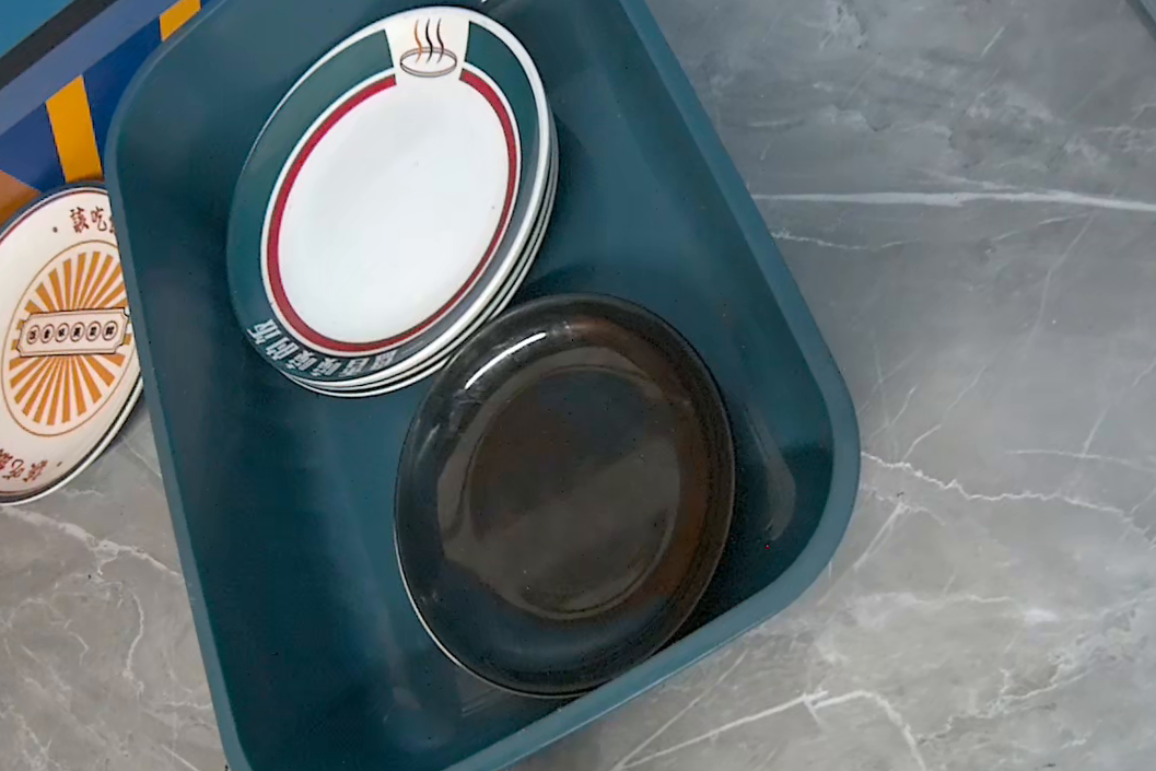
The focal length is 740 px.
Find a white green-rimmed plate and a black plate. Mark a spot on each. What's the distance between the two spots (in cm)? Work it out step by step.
White green-rimmed plate: at (403, 154), depth ~ 36.4 cm
Black plate: at (563, 501), depth ~ 30.8 cm
Offset in the image plane ~ 18.2 cm
Depth offset = 36.4 - 30.8 = 5.6 cm
Straight-line distance = sqrt(offset in the image plane**2 + depth offset**2) = sqrt(18.2**2 + 5.6**2) = 19.0 cm
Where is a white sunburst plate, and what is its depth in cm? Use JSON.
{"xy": [38, 382], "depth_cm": 43.2}
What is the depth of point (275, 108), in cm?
38.4
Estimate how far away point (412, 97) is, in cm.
36.7
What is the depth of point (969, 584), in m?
0.27
